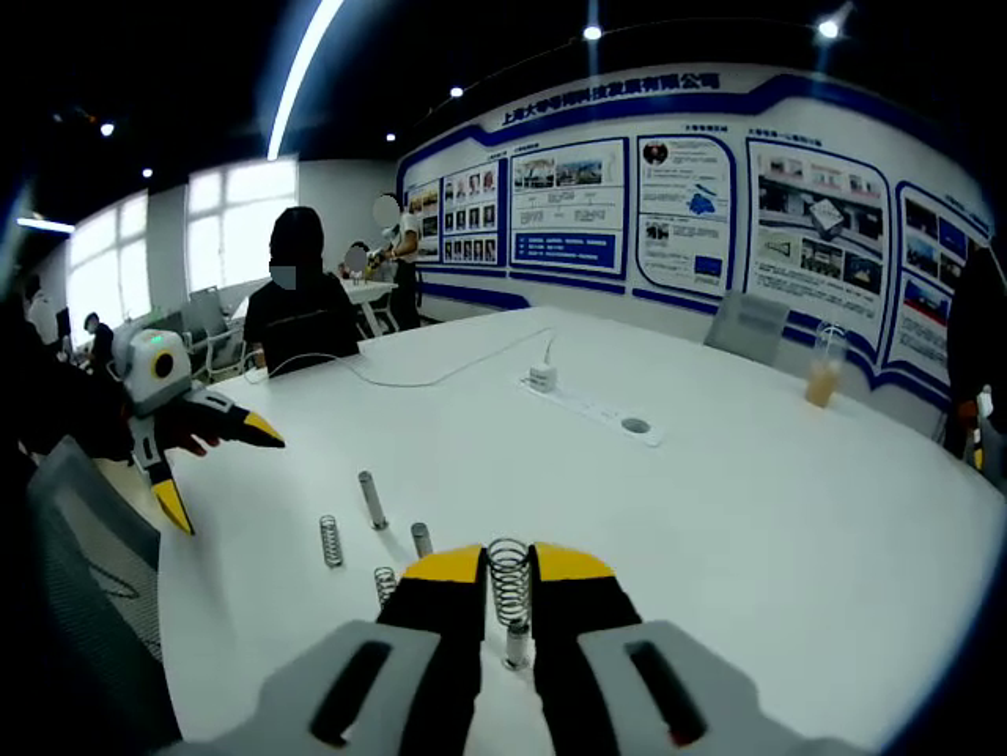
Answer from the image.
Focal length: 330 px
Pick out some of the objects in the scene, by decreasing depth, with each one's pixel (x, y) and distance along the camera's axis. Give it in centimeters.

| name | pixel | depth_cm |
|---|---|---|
| gray chair | [379, 307] | 224.9 |
| gray chair | [751, 326] | 125.9 |
| black monitor | [290, 344] | 58.7 |
| white power adapter | [543, 377] | 51.5 |
| white power strip | [628, 424] | 43.8 |
| metal cylinder | [365, 479] | 24.1 |
| metal cylinder | [419, 531] | 19.5 |
| metal cylinder | [518, 633] | 13.1 |

